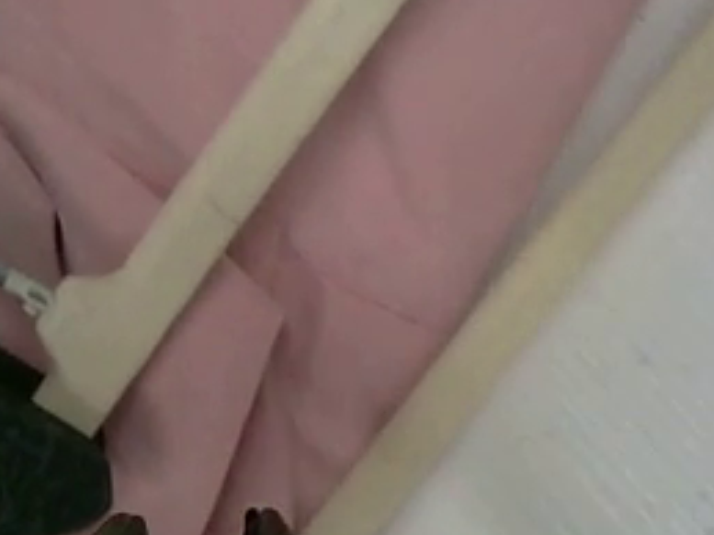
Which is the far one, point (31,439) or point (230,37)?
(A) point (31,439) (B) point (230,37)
(B) point (230,37)
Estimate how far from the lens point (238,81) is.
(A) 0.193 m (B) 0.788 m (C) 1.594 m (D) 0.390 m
(A) 0.193 m
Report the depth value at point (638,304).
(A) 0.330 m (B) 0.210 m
(B) 0.210 m
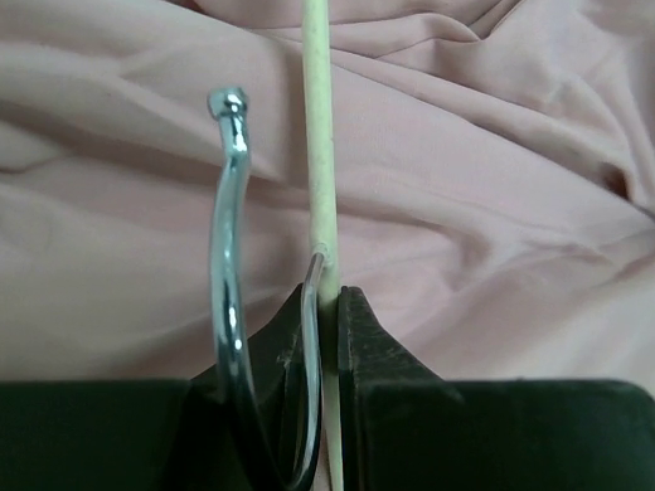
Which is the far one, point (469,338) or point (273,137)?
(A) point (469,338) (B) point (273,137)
(A) point (469,338)
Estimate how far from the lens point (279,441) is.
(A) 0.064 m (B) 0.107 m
(A) 0.064 m
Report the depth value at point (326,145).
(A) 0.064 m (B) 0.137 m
(B) 0.137 m
